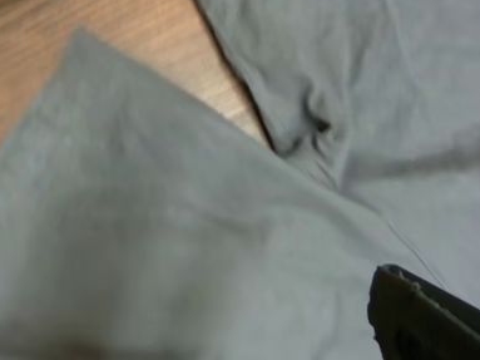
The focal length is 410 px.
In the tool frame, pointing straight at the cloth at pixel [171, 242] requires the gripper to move down.
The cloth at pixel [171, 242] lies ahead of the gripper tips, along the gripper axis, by 6.8 in.
